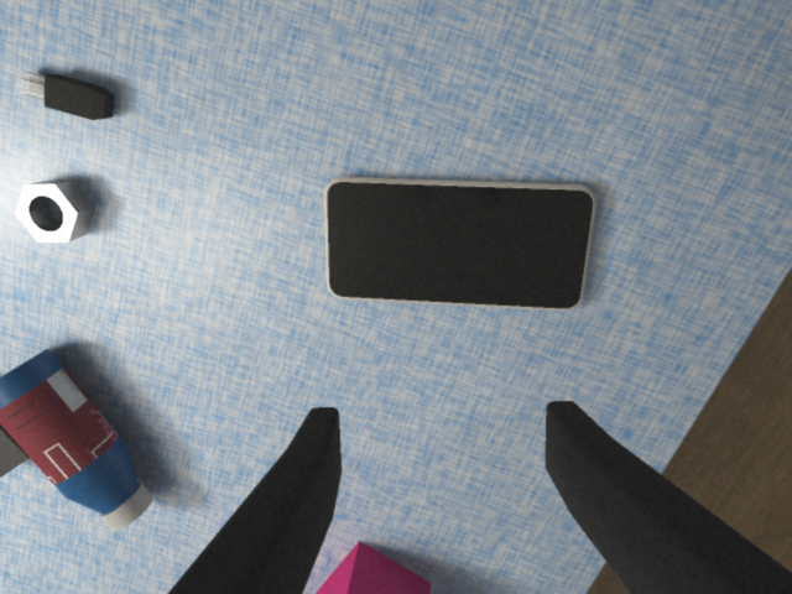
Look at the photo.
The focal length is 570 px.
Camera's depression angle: 69 degrees
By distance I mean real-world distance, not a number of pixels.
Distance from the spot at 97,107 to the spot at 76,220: 0.06 m
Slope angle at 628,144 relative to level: 0 degrees
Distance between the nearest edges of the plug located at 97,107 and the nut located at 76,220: 0.04 m
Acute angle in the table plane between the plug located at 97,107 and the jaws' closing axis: 16 degrees
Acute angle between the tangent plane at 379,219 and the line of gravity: 90 degrees
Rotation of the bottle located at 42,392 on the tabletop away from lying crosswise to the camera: 60 degrees
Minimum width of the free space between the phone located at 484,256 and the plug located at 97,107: 0.12 m
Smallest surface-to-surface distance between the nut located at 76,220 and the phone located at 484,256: 0.14 m
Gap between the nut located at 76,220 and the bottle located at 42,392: 0.07 m
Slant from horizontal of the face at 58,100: 0 degrees
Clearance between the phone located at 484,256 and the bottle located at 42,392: 0.17 m
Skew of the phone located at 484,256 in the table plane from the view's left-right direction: 1 degree
